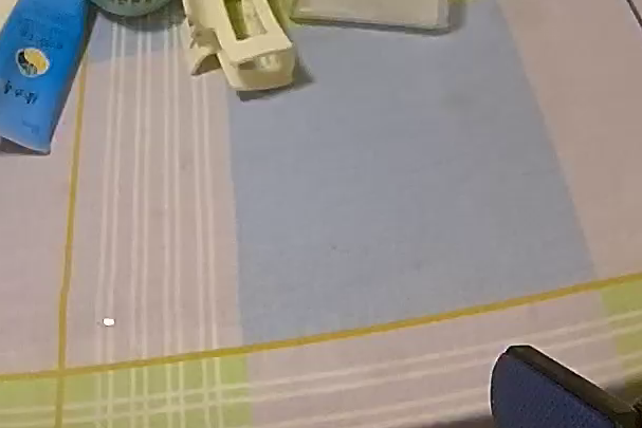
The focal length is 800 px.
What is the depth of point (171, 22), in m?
0.43
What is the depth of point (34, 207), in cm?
36.7
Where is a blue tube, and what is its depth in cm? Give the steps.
Location: (33, 63)
Opposite edges: (4, 25), (78, 56)
Apparent size = √((78 − 4)² + (56 − 25)²) = 80 px
Physical size ≈ 4.4 cm
Distance = focal length × physical size ÷ apparent size = 800 × 4.4 ÷ 80 = 44.0 cm
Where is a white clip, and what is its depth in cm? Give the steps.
Location: (256, 58)
Opposite edges: (185, 31), (273, 14)
Apparent size = √((273 − 185)² + (31 − 14)²) = 90 px
Physical size ≈ 4.3 cm
Distance = focal length × physical size ÷ apparent size = 800 × 4.3 ÷ 90 = 38.2 cm
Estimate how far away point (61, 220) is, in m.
0.36
